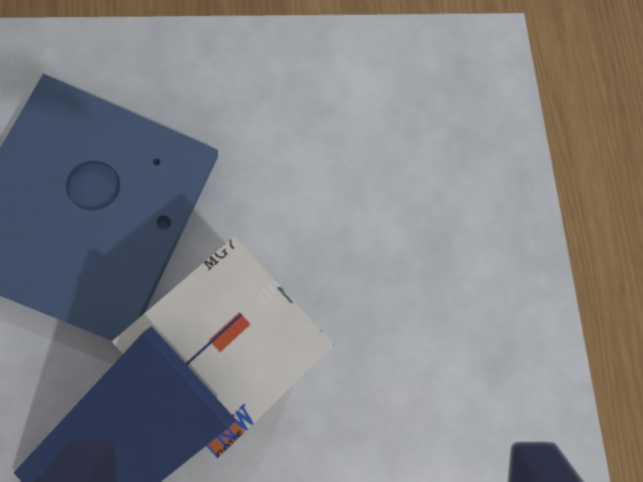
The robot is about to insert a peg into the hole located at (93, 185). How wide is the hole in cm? ~4.3 cm
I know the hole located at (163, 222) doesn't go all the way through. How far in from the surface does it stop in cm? ~0.6 cm
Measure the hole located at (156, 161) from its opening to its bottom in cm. ~0.7 cm
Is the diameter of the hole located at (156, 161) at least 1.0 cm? nope
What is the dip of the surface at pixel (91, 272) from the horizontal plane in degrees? ~0 deg
